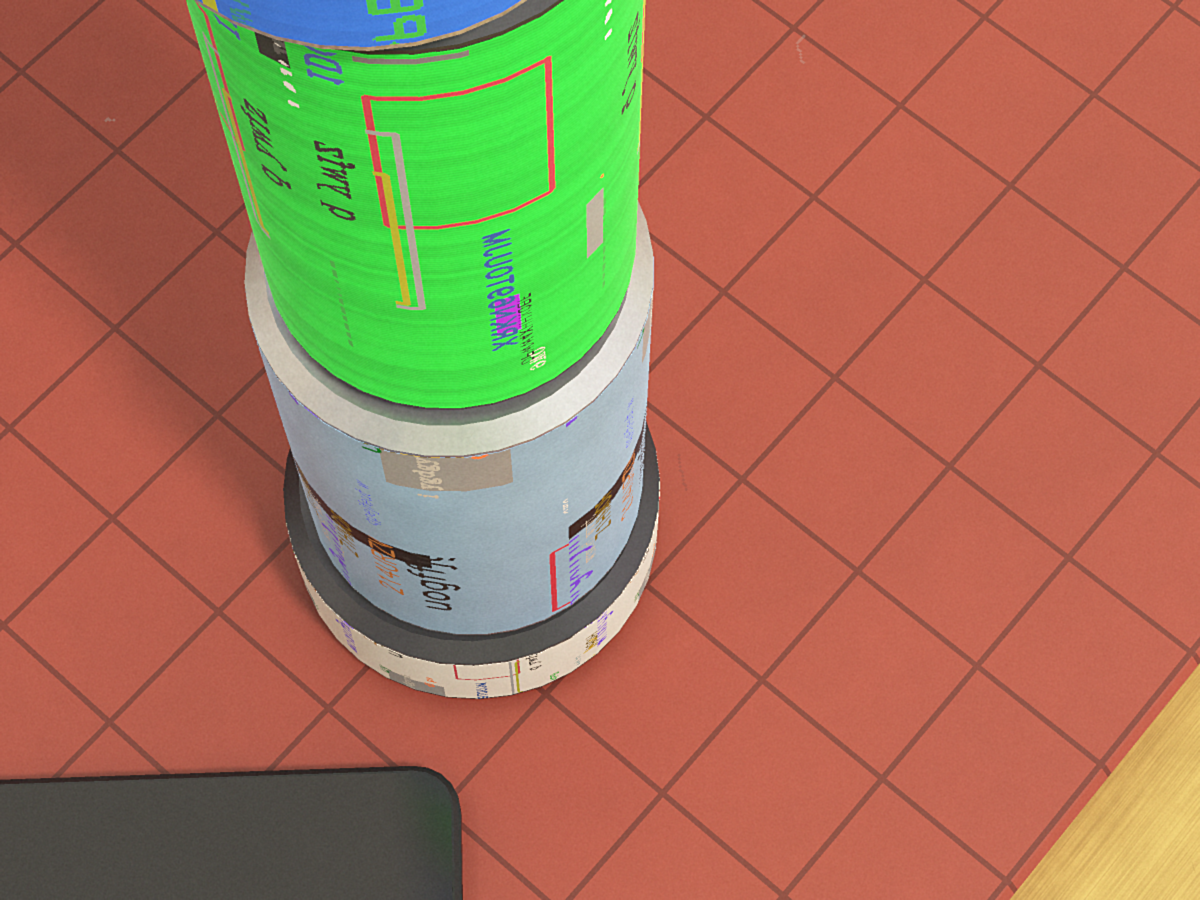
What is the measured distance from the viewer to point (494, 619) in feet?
1.593

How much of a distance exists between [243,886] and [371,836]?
0.098ft

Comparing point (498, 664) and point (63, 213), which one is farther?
point (63, 213)

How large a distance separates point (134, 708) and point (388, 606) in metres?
0.077

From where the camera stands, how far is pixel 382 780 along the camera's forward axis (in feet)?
1.686

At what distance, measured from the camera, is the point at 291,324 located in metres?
0.394

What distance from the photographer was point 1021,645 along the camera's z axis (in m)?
0.535

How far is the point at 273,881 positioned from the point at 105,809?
4.2 cm

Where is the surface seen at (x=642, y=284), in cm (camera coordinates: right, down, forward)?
(0.8, -3.0, 41.1)

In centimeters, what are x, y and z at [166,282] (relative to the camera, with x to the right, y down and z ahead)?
(-10.8, -4.2, 57.0)

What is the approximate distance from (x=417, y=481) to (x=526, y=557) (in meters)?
0.049

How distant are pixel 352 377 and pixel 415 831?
6.00 inches

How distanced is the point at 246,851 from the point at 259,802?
0.011 m

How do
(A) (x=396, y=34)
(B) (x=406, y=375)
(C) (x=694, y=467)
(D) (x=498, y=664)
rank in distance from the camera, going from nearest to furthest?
(A) (x=396, y=34)
(B) (x=406, y=375)
(D) (x=498, y=664)
(C) (x=694, y=467)

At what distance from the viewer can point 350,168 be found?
0.319 metres

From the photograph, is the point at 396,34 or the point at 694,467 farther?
the point at 694,467

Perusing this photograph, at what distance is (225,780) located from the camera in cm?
51.4

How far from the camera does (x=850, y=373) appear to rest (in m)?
0.562

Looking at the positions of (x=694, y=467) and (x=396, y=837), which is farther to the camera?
(x=694, y=467)

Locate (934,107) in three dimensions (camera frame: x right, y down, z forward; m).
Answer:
(0.086, -0.088, 0.590)

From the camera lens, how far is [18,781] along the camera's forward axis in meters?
0.514

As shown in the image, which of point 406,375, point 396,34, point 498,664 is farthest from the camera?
point 498,664

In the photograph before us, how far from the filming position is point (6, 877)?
1.657 ft
